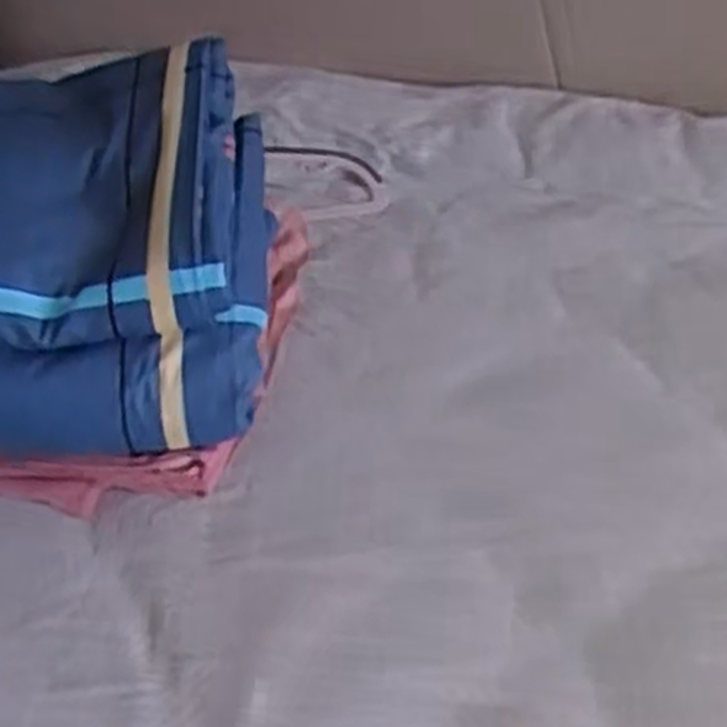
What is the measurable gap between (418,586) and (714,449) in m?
0.240

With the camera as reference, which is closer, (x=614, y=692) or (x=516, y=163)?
(x=614, y=692)

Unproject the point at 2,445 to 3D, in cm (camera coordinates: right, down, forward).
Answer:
(-25.4, 5.7, 77.0)

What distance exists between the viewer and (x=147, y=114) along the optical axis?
0.810 meters

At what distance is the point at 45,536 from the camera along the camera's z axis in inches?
29.66

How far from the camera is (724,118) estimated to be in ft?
3.296

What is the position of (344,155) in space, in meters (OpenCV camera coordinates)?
(-0.018, -0.191, 1.025)

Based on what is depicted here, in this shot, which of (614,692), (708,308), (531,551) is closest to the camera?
(614,692)

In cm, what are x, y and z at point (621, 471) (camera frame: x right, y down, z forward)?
(17.8, 7.5, 77.2)

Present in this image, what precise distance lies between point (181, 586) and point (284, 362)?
0.718 feet

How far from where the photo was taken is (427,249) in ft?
3.137

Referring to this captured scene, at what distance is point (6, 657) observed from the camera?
689mm

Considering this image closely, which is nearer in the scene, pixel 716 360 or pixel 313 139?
pixel 716 360

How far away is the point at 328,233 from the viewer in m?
0.984

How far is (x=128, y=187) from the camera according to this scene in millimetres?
785

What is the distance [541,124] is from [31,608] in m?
0.598

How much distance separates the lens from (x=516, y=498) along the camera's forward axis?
0.756 m

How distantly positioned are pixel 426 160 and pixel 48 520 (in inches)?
18.54

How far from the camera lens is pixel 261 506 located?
766 mm

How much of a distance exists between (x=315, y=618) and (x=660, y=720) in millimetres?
214

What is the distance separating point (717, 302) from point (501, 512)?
0.289 metres

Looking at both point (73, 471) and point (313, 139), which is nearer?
point (73, 471)

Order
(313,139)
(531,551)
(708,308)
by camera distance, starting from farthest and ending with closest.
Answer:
(313,139), (708,308), (531,551)
